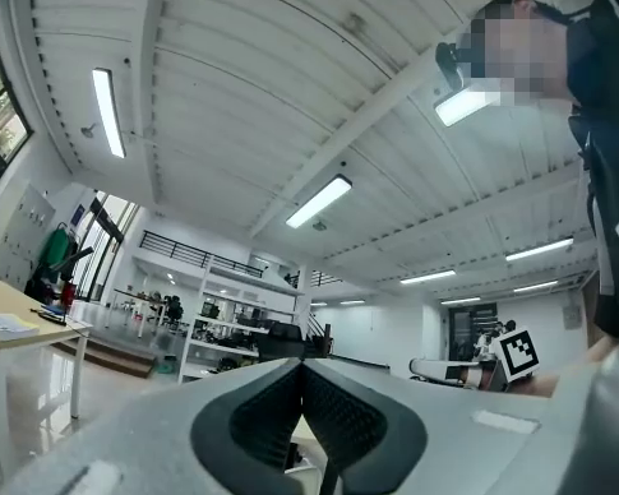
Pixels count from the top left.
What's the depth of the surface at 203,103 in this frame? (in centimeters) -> 155 cm
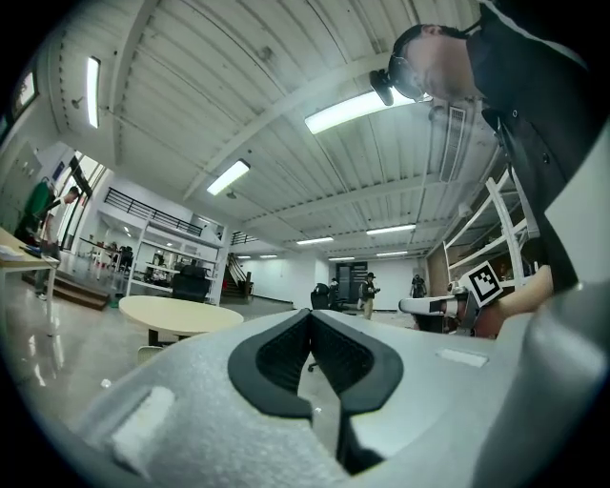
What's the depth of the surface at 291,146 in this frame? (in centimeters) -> 184 cm
